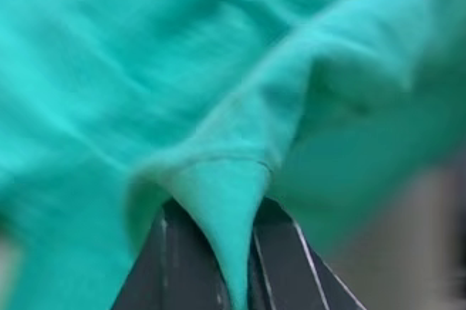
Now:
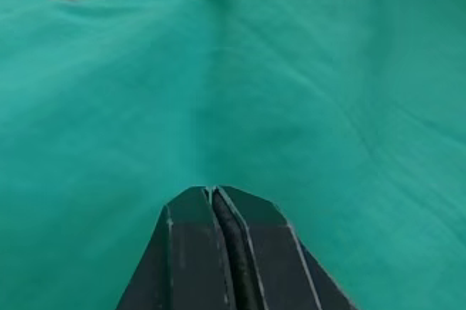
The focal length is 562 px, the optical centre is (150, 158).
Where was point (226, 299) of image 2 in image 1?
on the gripper
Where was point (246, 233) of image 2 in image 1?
on the gripper
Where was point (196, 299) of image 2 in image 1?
on the gripper
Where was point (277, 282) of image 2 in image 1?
on the gripper
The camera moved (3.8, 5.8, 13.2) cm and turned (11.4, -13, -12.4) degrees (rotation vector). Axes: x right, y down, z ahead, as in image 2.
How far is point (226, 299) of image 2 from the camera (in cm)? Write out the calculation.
Same point in image 1: it moves with the camera, so can't triangulate
Estimated depth ≈ 6.4 cm
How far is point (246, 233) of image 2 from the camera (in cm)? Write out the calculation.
Same point in image 1: it moves with the camera, so can't triangulate
Estimated depth ≈ 7.3 cm
